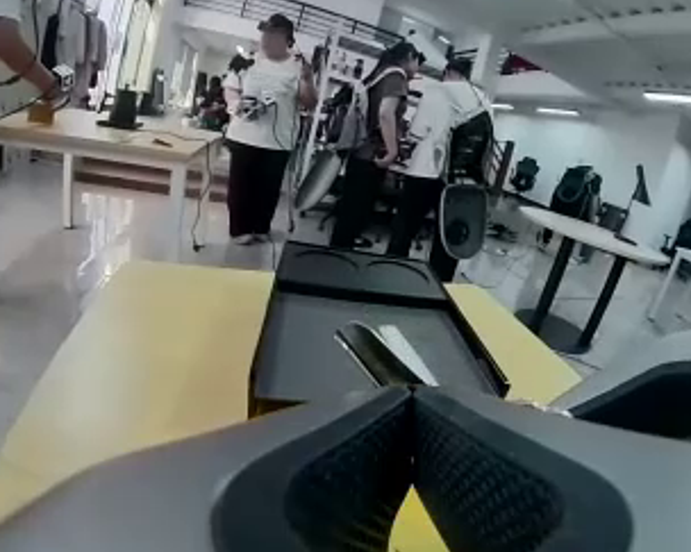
### Estimate the camera's range to the spot at pixel <435, 330>. (Unit: millimetres)
roughly 530mm

### What depth does the camera see the spot at pixel <630, 303> at in millimetres?
roughly 4498mm

### the spot at pixel <232, 353> vs the spot at pixel <664, 30>, which is further away
the spot at pixel <664, 30>

### Range to the spot at pixel <446, 7> in millimetres?
roughly 5200mm

### What's the distance from my viewpoint to the spot at pixel <287, 287> in millimetres?
roughly 551mm

